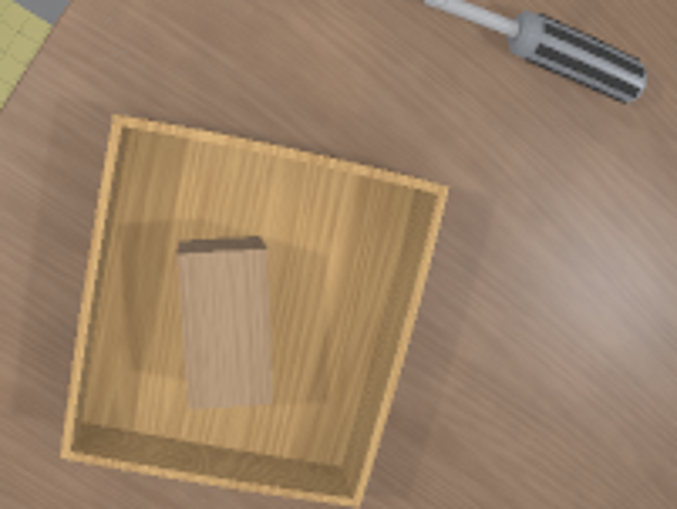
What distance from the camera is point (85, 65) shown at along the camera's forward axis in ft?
1.119

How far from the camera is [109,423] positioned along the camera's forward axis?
0.372 metres

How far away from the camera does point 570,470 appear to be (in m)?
0.435

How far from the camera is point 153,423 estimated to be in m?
0.377

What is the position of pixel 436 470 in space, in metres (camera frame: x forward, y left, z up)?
(0.417, -0.060, -0.127)

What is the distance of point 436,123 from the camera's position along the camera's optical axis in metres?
0.379

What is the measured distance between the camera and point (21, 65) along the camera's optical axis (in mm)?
1074

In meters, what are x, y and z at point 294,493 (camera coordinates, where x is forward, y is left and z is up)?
(0.358, 0.021, -0.123)

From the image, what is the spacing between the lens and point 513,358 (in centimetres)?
41.2

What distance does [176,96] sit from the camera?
35.2 centimetres
